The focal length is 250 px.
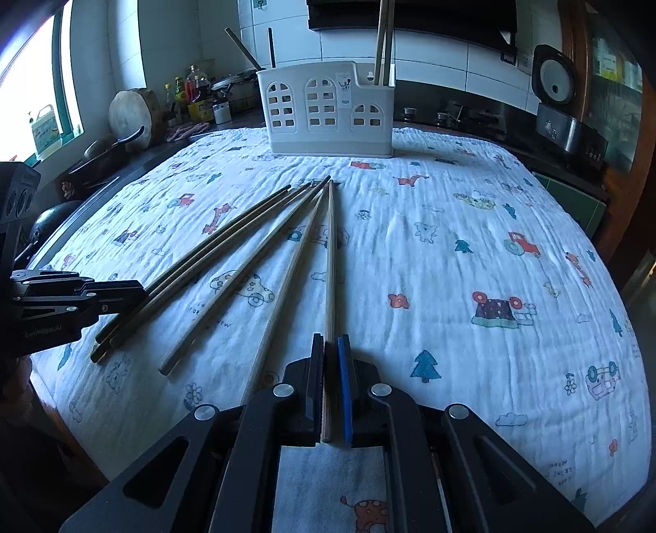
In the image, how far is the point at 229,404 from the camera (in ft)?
0.354

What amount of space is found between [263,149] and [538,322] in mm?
447

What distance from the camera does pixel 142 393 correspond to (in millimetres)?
108

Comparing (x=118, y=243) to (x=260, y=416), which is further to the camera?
(x=118, y=243)

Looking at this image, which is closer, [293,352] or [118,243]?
[293,352]

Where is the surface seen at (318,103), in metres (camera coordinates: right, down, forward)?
(-0.011, -0.237, 0.281)

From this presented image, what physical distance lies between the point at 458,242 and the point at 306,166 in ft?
0.700

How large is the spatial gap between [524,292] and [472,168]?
0.825 ft

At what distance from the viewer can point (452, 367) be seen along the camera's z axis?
0.379 feet

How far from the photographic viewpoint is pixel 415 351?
4.90 inches

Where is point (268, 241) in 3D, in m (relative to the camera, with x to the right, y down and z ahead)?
(-0.045, -0.029, 0.189)

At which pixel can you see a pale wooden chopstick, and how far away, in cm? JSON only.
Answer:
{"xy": [330, 262], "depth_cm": 16.9}

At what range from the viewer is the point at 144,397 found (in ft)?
0.350

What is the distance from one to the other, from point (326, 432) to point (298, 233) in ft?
0.485

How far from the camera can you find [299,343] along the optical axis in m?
0.132

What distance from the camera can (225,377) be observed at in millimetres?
119

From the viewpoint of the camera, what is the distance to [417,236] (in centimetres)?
19.0

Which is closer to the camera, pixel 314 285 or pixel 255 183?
pixel 314 285
